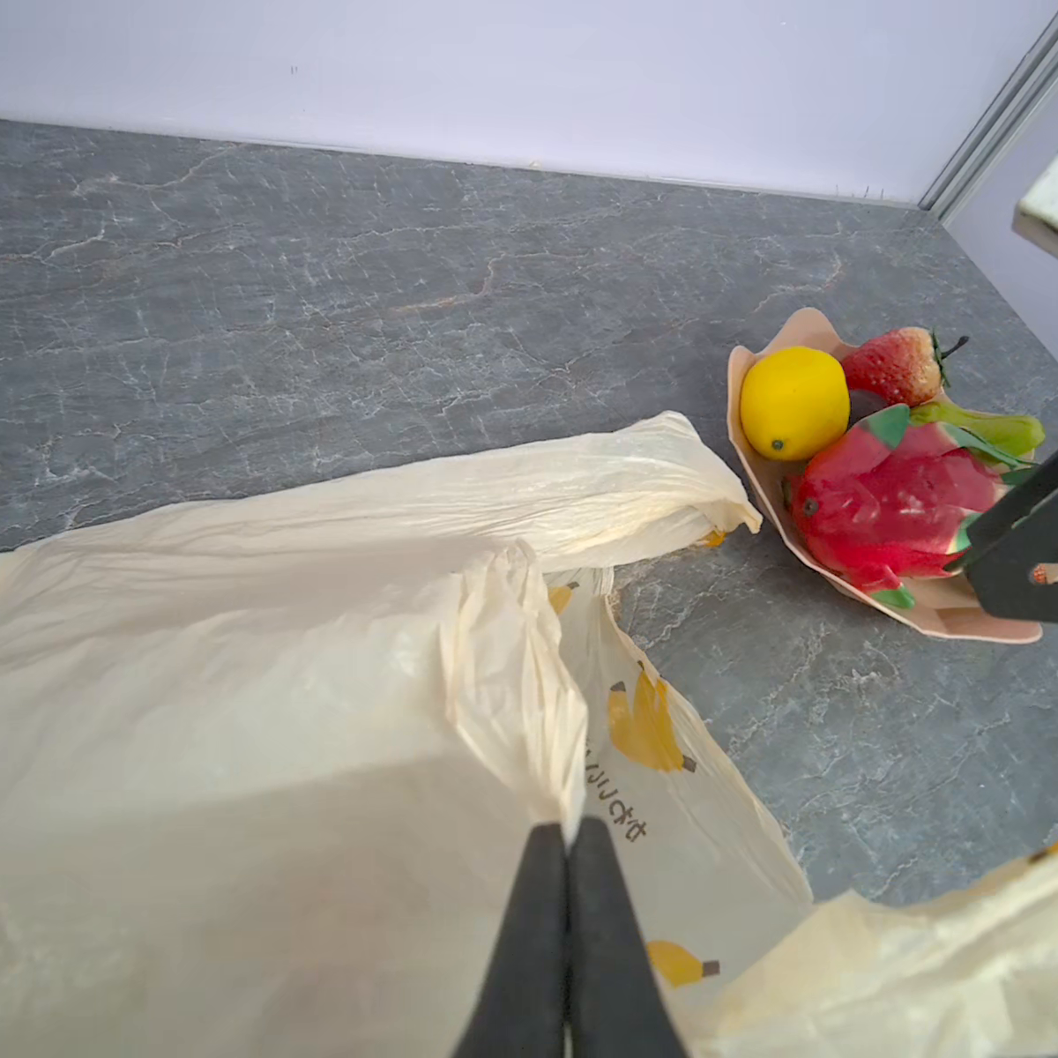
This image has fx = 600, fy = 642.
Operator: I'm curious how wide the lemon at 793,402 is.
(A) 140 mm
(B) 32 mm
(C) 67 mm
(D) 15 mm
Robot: C
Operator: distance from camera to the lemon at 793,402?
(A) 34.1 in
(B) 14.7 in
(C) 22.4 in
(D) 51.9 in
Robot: B
